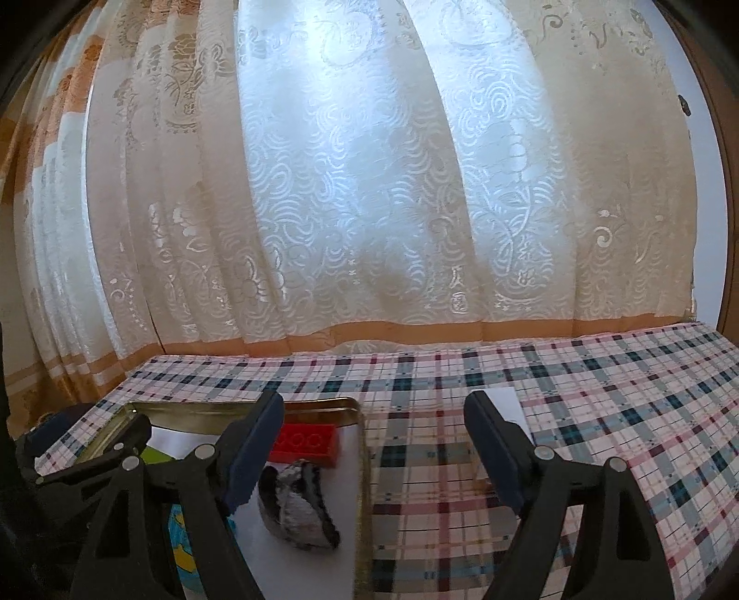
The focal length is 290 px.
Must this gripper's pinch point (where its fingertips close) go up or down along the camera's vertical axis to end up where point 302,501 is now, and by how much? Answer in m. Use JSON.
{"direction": "down", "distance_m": 0.079}

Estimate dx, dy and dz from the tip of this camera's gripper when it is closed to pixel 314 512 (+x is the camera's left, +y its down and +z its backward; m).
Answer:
(0.037, 0.083, -0.014)

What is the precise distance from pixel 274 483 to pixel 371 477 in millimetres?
81

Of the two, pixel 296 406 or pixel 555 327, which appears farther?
pixel 555 327

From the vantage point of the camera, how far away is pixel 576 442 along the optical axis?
188 mm

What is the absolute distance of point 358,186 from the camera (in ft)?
1.12

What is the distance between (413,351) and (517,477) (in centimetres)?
32.3

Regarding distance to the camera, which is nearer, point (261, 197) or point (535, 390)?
point (535, 390)

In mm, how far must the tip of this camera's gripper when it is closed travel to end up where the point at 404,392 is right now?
189

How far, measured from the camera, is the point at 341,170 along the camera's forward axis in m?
0.34

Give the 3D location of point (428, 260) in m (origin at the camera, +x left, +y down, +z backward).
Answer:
(-0.069, -0.072, -0.344)

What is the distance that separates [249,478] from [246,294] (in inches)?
14.25

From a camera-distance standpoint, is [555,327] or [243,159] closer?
[243,159]

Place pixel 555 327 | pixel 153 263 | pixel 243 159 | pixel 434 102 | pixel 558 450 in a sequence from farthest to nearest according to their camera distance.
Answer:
pixel 153 263 > pixel 555 327 > pixel 243 159 > pixel 434 102 > pixel 558 450

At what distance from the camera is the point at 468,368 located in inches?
13.13

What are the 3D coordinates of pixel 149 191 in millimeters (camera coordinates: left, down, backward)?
(379, -215, -333)

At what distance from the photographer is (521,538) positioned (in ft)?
0.14

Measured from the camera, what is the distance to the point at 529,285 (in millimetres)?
336

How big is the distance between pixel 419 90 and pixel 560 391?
14.86 inches

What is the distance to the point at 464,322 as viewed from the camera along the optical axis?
37.2cm

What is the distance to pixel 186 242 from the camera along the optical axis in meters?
0.38

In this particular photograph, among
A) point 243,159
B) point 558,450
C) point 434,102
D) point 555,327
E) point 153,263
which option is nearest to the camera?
point 558,450

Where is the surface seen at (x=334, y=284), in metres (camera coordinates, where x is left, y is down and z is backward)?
(0.054, -0.047, -0.392)

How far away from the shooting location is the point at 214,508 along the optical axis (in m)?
0.05

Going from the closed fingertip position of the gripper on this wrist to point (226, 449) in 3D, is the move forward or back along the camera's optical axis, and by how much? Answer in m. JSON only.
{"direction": "back", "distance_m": 0.058}

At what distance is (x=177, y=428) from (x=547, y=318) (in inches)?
19.48

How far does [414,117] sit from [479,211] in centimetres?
13.9
